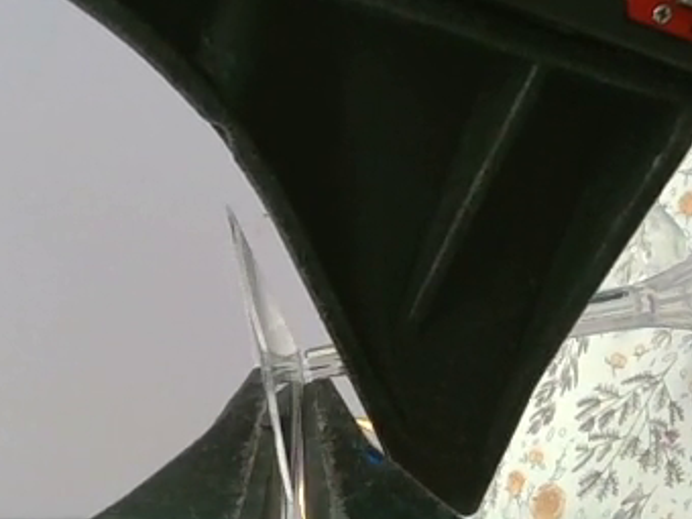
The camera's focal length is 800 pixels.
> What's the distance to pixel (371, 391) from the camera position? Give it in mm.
Roughly 128 mm.
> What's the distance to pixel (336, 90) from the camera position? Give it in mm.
Roughly 112 mm.
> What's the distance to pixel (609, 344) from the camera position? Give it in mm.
Roughly 617 mm.
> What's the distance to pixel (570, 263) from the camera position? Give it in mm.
Roughly 126 mm.
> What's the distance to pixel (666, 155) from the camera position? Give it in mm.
Roughly 115 mm.
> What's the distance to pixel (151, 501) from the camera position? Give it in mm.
Roughly 83 mm.
